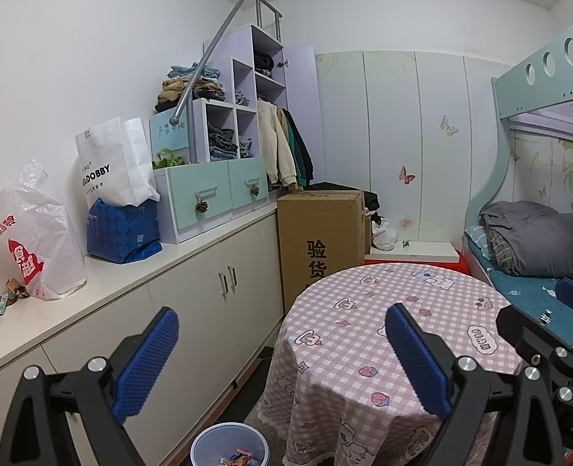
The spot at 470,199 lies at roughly 163.0 centimetres from the camera.
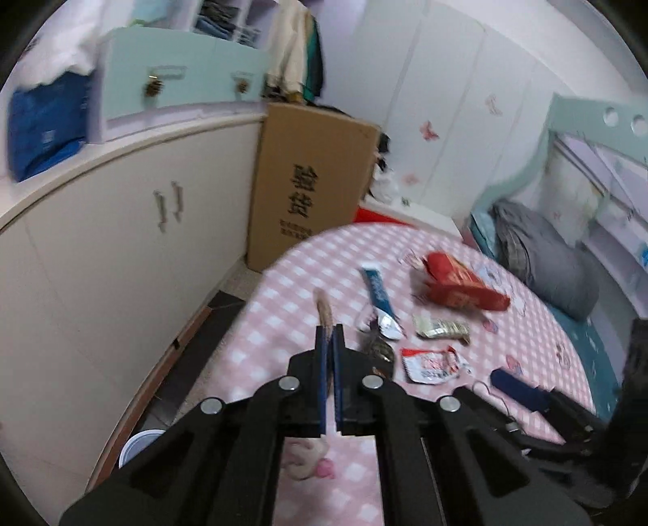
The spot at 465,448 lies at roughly 4.5 centimetres from the camera.
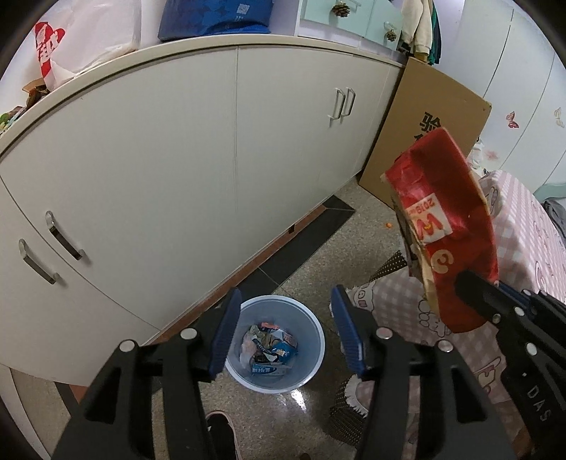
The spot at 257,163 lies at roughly 47.3 centimetres from the camera.
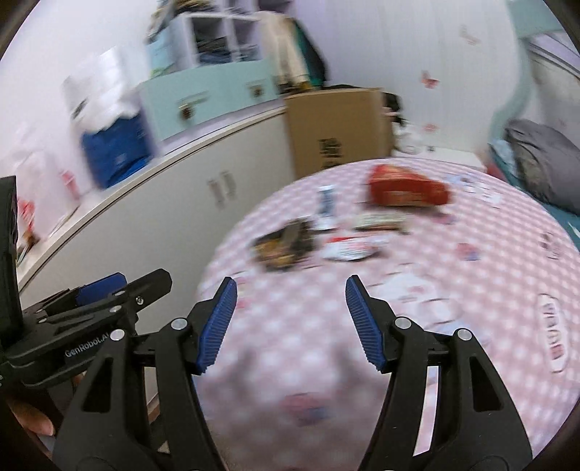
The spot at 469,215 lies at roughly 24.3 centimetres from the camera.
